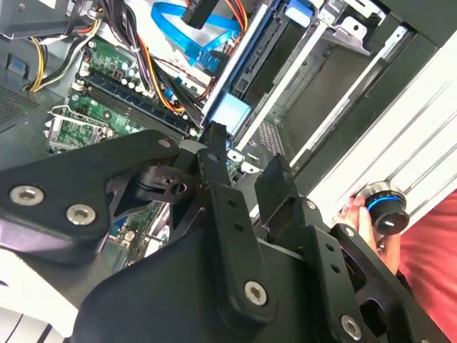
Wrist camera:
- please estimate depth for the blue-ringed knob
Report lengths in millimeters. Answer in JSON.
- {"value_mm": 396}
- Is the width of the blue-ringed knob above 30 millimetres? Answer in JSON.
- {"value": true}
